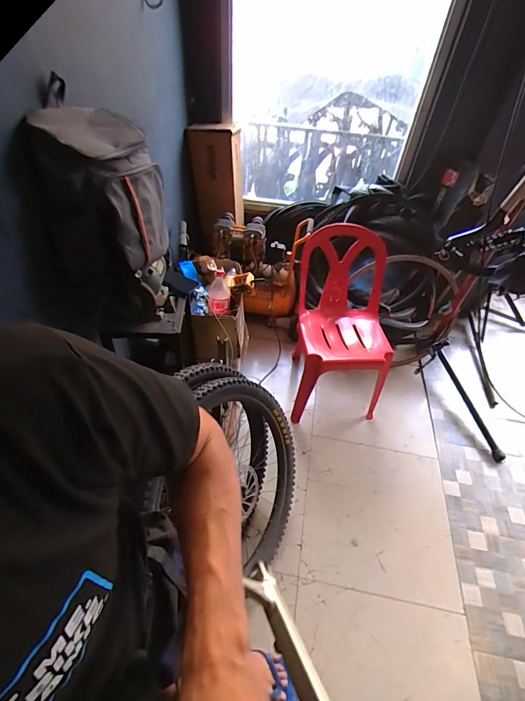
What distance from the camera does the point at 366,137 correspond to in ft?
7.364

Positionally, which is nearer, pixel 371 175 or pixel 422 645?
pixel 422 645

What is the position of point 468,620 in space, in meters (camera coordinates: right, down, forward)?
(0.720, 0.947, 1.253)

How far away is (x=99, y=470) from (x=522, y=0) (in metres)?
1.817

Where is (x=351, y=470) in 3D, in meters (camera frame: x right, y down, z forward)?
(0.402, 0.542, 1.610)

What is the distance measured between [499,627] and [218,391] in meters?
1.274

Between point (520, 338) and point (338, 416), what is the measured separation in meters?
1.367

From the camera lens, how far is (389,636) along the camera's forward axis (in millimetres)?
1186

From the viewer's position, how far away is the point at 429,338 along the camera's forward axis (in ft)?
6.811

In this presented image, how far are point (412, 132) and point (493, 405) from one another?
146.4 cm

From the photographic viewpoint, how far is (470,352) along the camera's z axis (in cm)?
215.5

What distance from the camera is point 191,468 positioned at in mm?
390

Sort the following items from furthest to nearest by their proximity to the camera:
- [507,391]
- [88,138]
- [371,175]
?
[371,175]
[507,391]
[88,138]

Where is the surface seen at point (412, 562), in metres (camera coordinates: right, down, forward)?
(0.574, 0.815, 1.372)

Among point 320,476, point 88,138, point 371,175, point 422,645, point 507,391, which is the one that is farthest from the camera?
point 371,175

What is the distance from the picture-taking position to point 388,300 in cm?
189.9

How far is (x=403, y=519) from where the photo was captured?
4.854 ft

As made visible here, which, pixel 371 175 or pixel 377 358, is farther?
pixel 371 175

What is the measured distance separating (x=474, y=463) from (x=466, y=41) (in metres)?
1.805

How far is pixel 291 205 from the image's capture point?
6.664ft

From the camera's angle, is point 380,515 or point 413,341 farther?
point 413,341

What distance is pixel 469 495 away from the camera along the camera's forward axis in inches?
61.27

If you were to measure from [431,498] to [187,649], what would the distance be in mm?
1537
